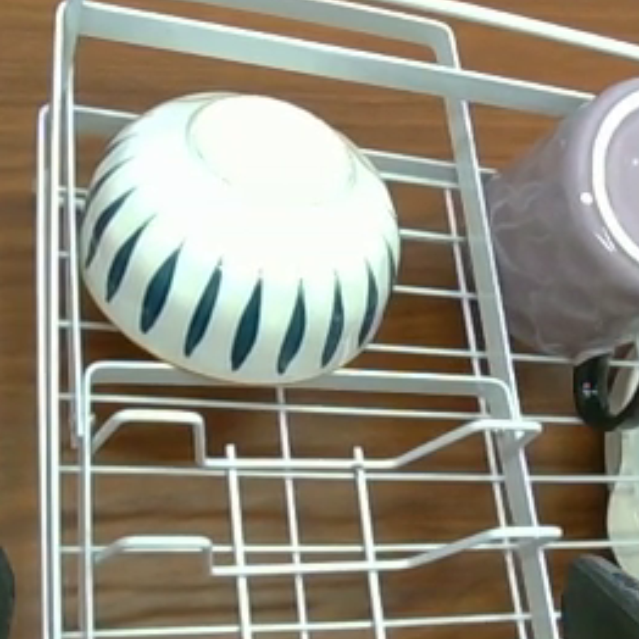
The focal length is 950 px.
1. Which edge of the photo, right or left, is the cup nearer to?
Right
2. If the image were rotated by two quarter turns, would the cup sit on the left or right?
Left
